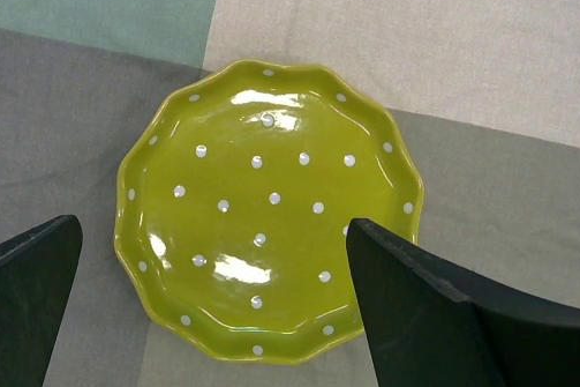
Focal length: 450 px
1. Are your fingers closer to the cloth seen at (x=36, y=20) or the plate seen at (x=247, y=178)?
the plate
